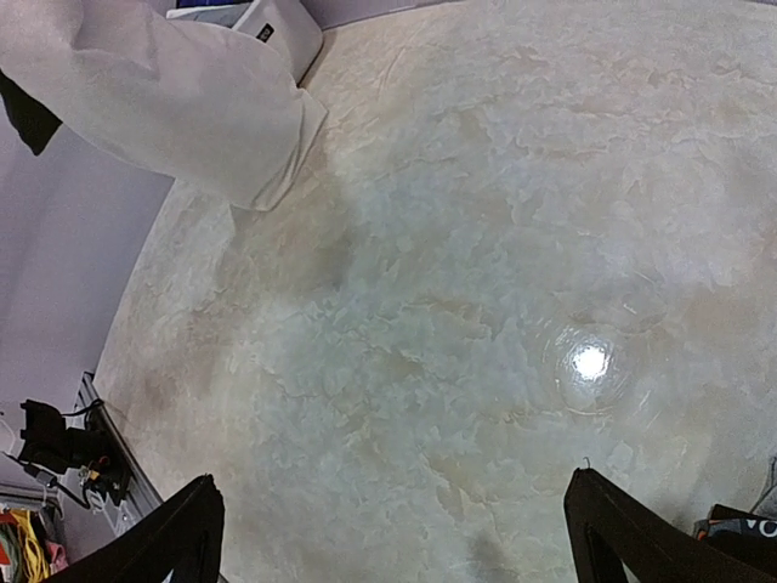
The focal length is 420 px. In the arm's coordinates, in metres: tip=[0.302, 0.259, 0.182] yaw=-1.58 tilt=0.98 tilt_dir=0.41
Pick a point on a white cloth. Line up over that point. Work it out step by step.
White cloth: at (192, 102)
Where the gripper would land: (538, 472)
Offset right in the image ≈ -0.197 m
Offset up in the image ≈ 0.286 m
Image right, in the arm's axes = (cos(yaw), sin(yaw)) = (cos(-1.58), sin(-1.58)) = (-0.009, -1.000)
Image up, in the arm's axes = (-sin(yaw), cos(yaw)) = (1.000, -0.009)
Move = offset right × image right + offset up × image up = -0.197 × (-0.009, -1.000) + 0.286 × (1.000, -0.009) = (0.288, 0.194) m
New position = tip + move = (0.302, 0.259) + (0.288, 0.194) = (0.590, 0.453) m
Length of the move = √(0.288² + 0.194²) = 0.347 m
Already lined up (within 0.02 m)? 0.347 ≥ 0.02, so no
